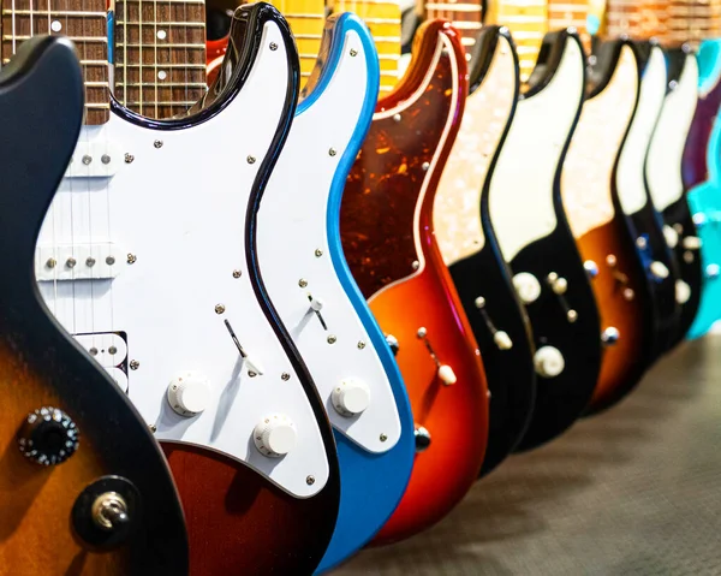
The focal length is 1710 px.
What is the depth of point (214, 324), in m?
1.08
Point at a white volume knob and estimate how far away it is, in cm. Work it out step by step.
Location: (275, 435)
Endpoints: (258, 450), (292, 421)
Size in pixels = sqrt((292 - 258)**2 + (450 - 421)**2) = 45 px
Actual size ~ 2.8 cm
Distance from the camera = focal length * actual size / size in pixels = 1710 * 2.8 / 45 = 106.4 cm
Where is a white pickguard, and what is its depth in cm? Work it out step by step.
Location: (189, 275)
Endpoints: (160, 131), (225, 452)
Size in pixels = sqrt((225 - 160)**2 + (452 - 131)**2) = 328 px
Actual size ~ 20.6 cm
Distance from the camera = focal length * actual size / size in pixels = 1710 * 20.6 / 328 = 107.4 cm
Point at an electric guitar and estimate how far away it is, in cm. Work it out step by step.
Location: (419, 277)
Endpoints: (419, 28), (434, 522)
Size in pixels = sqrt((434 - 419)**2 + (522 - 28)**2) = 494 px
Actual size ~ 37.4 cm
Distance from the camera = focal length * actual size / size in pixels = 1710 * 37.4 / 494 = 129.5 cm
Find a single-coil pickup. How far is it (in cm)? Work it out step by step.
Location: (78, 262)
Endpoints: (35, 265), (126, 259)
Size in pixels = sqrt((126 - 35)**2 + (265 - 259)**2) = 91 px
Actual size ~ 5.6 cm
Distance from the camera = focal length * actual size / size in pixels = 1710 * 5.6 / 91 = 105.2 cm
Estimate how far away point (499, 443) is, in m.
1.43
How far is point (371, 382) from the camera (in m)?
1.19
